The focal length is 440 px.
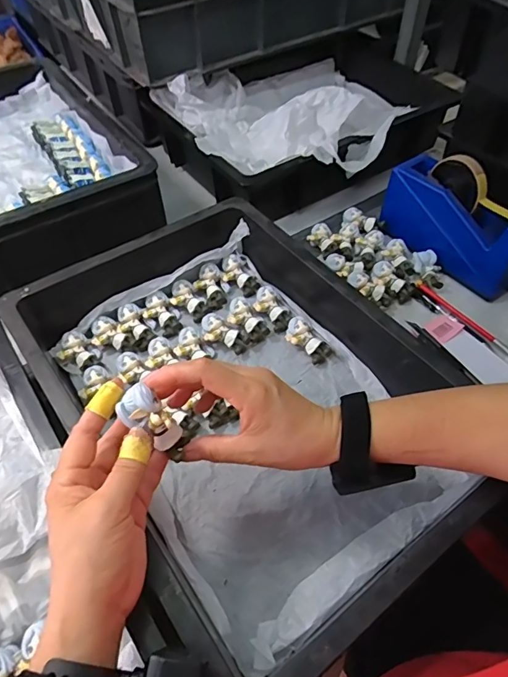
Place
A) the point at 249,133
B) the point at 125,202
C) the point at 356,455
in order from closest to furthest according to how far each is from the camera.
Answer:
the point at 356,455 → the point at 125,202 → the point at 249,133

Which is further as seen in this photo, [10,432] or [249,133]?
[249,133]

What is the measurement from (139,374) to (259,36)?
59.6 cm

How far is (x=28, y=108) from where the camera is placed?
80.0 centimetres

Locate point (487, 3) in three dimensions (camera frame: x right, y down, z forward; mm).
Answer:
(258, -366, 507)

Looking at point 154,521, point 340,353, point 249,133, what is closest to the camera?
point 154,521

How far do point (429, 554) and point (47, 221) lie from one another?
53.3 cm

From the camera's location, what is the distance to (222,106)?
0.787 meters

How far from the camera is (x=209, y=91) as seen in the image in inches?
30.90

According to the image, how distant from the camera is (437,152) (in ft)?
2.596

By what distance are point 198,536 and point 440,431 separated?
232mm

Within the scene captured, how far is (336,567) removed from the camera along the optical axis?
34.9cm

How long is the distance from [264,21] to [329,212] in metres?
0.311

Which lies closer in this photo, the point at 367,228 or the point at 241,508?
the point at 241,508

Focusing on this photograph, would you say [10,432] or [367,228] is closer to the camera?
[10,432]

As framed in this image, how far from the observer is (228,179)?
0.653m

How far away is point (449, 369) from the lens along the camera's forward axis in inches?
15.70

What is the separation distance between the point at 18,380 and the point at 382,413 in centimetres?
32.2

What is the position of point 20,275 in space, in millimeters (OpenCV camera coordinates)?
(-287, -76, 563)

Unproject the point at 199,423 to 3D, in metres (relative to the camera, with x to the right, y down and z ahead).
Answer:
(-0.057, 0.091, 0.467)

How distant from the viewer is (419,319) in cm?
57.0

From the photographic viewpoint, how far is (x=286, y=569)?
14.75 inches

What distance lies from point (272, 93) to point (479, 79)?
40.1 centimetres
